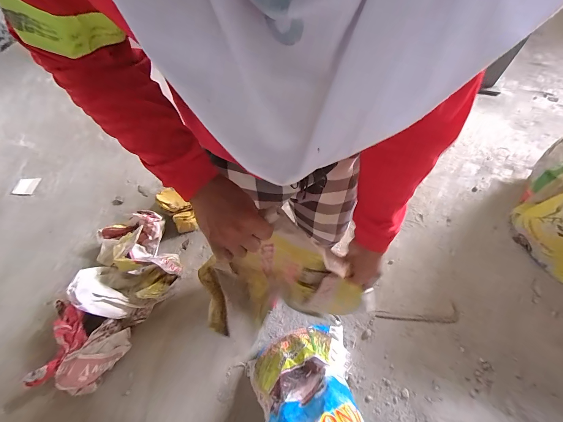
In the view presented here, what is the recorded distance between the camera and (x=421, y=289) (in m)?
1.117

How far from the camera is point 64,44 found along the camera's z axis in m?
0.258

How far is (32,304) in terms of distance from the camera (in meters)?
1.148

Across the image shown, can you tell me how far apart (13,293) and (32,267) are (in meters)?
0.121

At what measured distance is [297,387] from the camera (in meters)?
0.720

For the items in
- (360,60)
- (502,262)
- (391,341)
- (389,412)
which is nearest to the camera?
(360,60)

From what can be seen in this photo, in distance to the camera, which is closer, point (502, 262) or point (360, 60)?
point (360, 60)

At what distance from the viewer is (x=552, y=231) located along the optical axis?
1030 millimetres

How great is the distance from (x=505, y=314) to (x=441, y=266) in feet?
0.886

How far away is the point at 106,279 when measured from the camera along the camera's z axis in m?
1.051

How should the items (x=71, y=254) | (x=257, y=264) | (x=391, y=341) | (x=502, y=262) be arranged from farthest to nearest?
(x=71, y=254) > (x=502, y=262) > (x=391, y=341) > (x=257, y=264)

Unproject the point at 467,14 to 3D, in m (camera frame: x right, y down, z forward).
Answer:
(0.104, -0.110, 0.148)

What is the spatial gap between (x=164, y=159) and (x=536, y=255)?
145.5 cm

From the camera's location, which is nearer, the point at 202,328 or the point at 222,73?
the point at 222,73

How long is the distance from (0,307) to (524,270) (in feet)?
7.239

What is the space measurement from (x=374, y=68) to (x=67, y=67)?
314 mm

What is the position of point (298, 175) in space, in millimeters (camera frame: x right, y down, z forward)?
(15, -33, 243)

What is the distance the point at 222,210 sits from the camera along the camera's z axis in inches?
13.37

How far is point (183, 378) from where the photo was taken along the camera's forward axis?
97.7cm

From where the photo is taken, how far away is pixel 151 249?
1186 mm

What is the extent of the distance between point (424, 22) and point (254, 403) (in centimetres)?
111.3

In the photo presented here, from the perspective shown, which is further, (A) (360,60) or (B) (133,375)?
(B) (133,375)

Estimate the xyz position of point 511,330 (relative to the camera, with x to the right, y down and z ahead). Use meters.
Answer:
(0.873, 0.455, 1.003)
